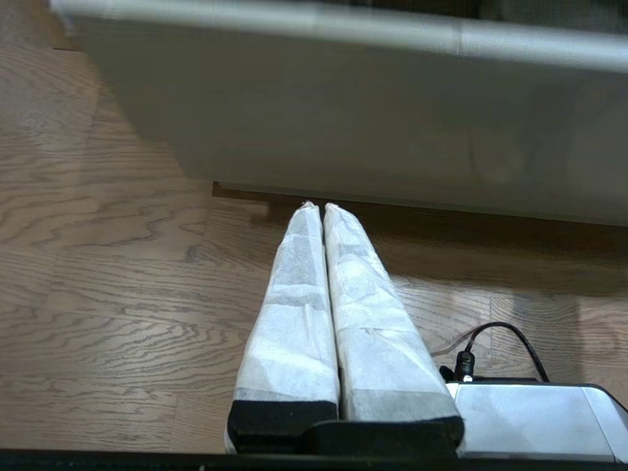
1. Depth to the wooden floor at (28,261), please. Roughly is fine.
88 centimeters
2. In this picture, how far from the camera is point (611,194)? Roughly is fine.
77 centimeters
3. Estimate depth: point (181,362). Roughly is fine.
83 centimeters
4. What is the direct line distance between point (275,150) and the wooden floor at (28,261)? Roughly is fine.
62 centimeters
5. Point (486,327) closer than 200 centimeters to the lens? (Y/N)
Y
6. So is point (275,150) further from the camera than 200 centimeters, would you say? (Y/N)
N
